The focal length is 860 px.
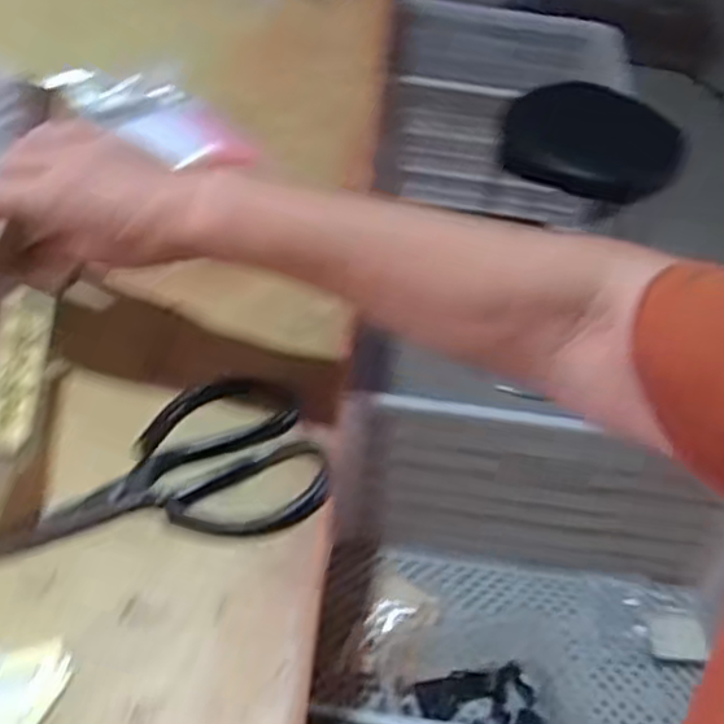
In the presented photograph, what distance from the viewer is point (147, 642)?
16.56 inches

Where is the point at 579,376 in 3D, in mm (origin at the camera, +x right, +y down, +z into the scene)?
(108, 7, 423)

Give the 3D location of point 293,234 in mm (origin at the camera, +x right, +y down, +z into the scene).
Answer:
(-37, -70, 469)

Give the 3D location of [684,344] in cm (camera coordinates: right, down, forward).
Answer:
(13.5, -0.7, 35.6)

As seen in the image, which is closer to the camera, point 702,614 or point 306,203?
point 306,203

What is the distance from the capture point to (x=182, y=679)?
0.410 meters

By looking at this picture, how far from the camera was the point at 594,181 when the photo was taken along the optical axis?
4.260 feet

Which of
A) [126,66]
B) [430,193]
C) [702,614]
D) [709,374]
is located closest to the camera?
[709,374]

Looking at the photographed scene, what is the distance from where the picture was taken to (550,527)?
4.132 feet

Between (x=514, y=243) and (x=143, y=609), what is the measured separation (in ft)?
0.845

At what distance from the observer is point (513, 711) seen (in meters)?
1.132

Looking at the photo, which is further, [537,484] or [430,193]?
[430,193]

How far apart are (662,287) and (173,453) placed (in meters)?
0.278

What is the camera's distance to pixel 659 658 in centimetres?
120.5

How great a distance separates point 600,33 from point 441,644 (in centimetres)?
172.8

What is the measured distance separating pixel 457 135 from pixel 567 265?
151.6 centimetres

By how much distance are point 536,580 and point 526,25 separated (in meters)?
1.418

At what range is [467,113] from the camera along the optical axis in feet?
5.996

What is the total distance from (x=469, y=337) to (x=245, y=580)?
16.9 cm

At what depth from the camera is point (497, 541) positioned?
4.245 feet

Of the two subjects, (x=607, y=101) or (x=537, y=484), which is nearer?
(x=537, y=484)

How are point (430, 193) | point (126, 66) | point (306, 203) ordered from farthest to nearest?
point (430, 193)
point (126, 66)
point (306, 203)

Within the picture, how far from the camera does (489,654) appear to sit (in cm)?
117.5
